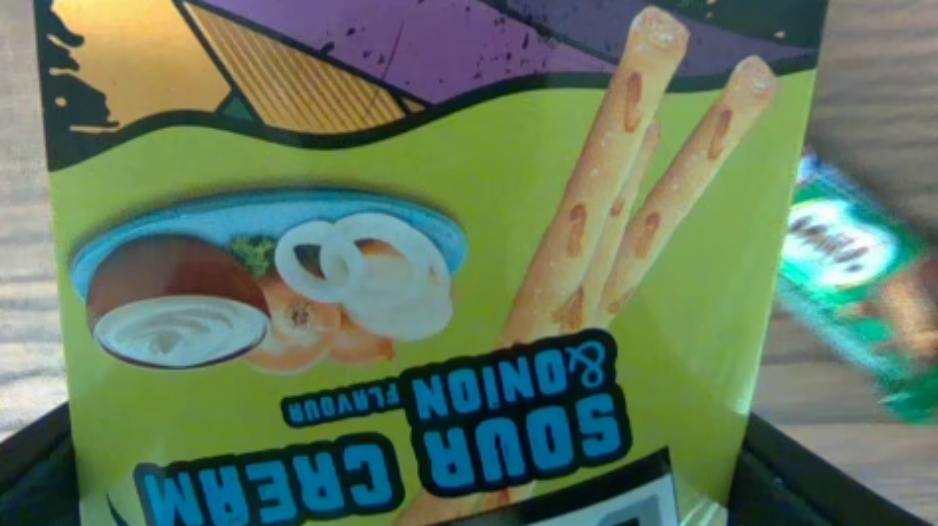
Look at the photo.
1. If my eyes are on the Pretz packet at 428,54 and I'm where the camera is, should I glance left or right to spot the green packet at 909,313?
Right
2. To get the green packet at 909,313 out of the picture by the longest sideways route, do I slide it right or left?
Left
